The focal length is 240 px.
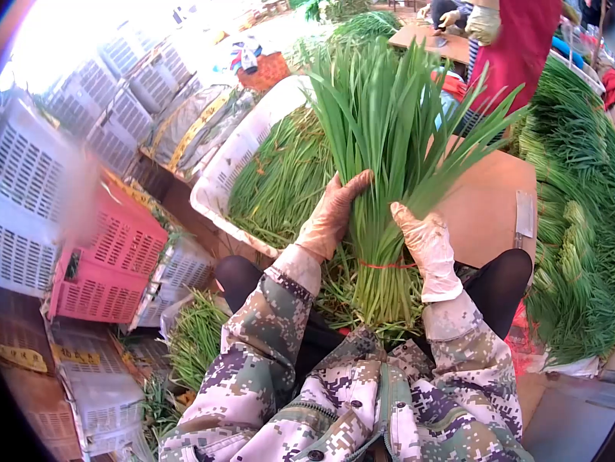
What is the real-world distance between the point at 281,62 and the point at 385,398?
1.750 m

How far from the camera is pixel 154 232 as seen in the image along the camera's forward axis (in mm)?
642

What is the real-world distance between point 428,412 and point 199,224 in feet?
4.031

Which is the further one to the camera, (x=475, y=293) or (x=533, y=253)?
(x=533, y=253)

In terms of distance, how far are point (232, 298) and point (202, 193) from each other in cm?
47.4

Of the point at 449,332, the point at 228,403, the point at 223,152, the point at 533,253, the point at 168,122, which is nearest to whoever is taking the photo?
the point at 228,403

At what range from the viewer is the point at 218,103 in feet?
2.854

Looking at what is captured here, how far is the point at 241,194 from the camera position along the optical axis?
0.895 metres

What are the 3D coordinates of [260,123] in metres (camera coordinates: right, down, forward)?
(-0.200, -0.439, 0.891)

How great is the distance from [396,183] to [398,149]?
4.9 centimetres

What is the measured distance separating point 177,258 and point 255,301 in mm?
583

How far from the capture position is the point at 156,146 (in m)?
0.945

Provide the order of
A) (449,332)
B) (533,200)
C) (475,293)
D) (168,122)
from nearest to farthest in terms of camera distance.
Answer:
(449,332)
(475,293)
(533,200)
(168,122)

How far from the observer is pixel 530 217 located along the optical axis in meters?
0.457

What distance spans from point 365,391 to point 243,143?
2.889 feet

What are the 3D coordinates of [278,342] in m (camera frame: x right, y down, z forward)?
(-0.049, 0.177, 0.344)

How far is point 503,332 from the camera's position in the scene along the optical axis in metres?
0.303

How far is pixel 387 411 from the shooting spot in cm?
20.5

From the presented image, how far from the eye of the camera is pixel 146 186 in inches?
51.06

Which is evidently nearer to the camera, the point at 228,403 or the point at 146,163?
the point at 228,403

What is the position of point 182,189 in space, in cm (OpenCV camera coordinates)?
(-71.6, -22.9, 119.6)

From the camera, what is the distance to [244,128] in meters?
0.833

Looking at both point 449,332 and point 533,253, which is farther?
point 533,253
